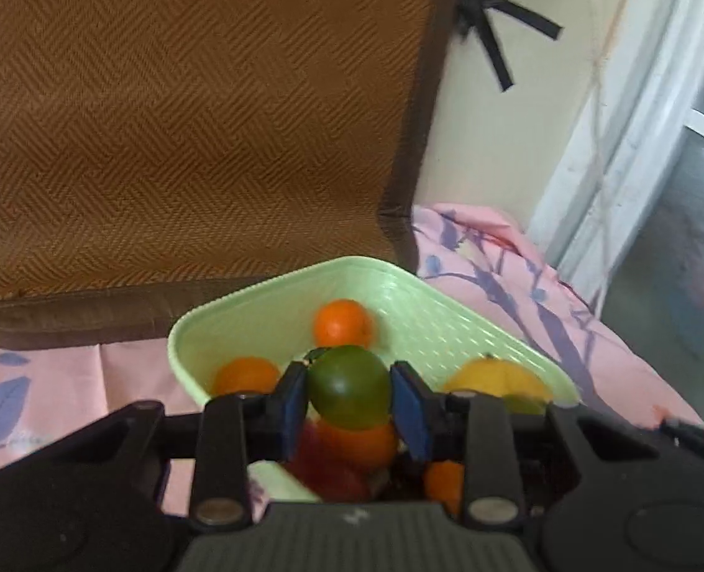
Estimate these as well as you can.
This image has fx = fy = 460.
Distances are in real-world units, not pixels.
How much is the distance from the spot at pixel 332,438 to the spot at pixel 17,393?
Around 16.5 centimeters.
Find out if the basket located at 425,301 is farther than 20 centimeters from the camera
Yes.
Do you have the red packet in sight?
No.
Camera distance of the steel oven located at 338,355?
No steel oven in view, so I can't say.
